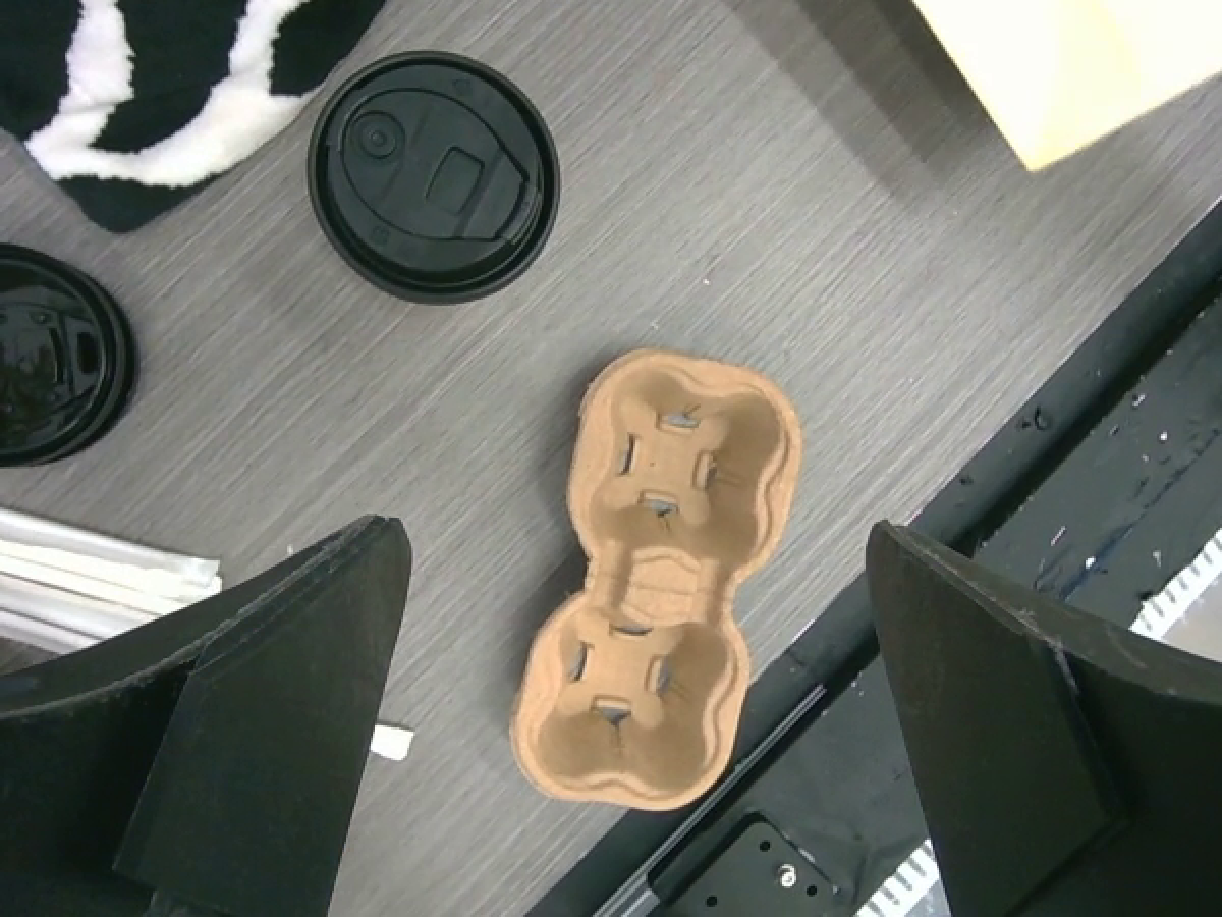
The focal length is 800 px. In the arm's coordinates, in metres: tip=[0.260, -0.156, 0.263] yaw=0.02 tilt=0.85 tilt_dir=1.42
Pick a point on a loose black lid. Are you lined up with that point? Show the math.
Loose black lid: at (51, 351)
Spot straight below the gripper: (546, 451)
Offset right in the image ≈ -0.206 m
Offset up in the image ≈ 0.046 m
Image right, in the arm's axes = (cos(yaw), sin(yaw)) = (cos(0.02), sin(0.02)) = (1.000, 0.020)
Image up, in the arm's axes = (-sin(yaw), cos(yaw)) = (-0.020, 1.000)
Move = offset right * image right + offset up * image up = -0.206 * (1.000, 0.020) + 0.046 * (-0.020, 1.000) = (-0.207, 0.042) m
New position = tip + move = (0.260, -0.156) + (-0.207, 0.042) = (0.053, -0.114) m
Length of the move = sqrt((-0.207)^2 + 0.042^2) = 0.211 m
Lined up (within 0.02 m)? 0.211 >= 0.02, so no
